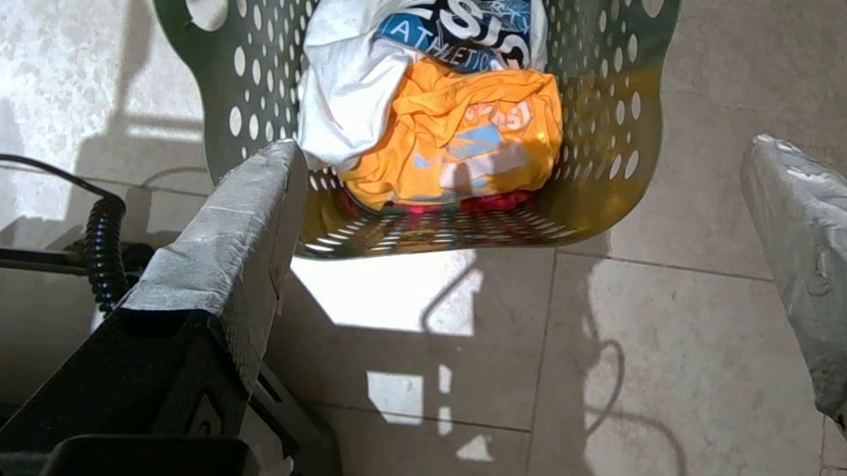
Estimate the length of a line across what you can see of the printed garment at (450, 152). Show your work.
Physical size ≈ 12.0 cm
Edges: (445, 67), (453, 201)
Size in the image = √((453 - 445)² + (201 - 67)²) = 134 px
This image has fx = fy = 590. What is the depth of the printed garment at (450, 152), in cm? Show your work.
Depth = focal length · physical size / size in the image = 590 · 12.0 / 134 = 52.8 cm
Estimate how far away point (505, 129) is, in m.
0.515
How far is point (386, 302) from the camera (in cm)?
64.1
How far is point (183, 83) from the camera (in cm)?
64.1
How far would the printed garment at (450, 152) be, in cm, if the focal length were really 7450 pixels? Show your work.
Depth = focal length · physical size / size in the image = 7450 · 12.0 / 134 = 667.2 cm
